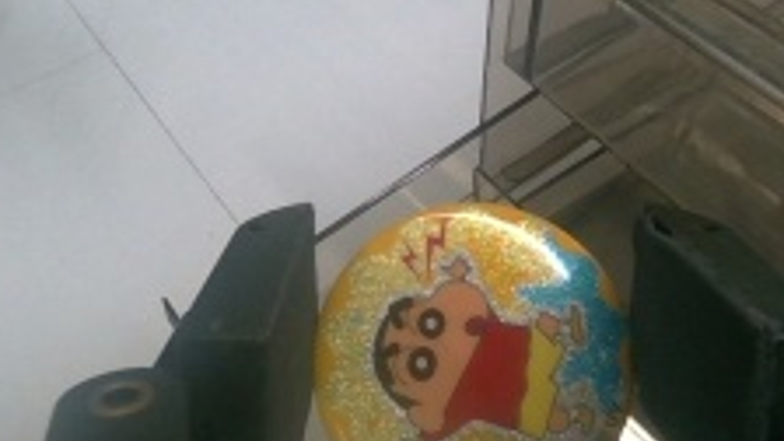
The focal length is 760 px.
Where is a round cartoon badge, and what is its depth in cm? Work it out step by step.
Position in the image: (474, 372)
Edge pixels: (316, 365), (624, 365)
Size in pixels = 624 − 316 = 308 px
Real size ≈ 3.5 cm
Distance from the camera = focal length × real size / size in pixels = 760 × 3.5 / 308 = 8.6 cm
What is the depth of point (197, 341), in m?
0.069
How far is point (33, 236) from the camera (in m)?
0.217
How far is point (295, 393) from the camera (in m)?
0.081
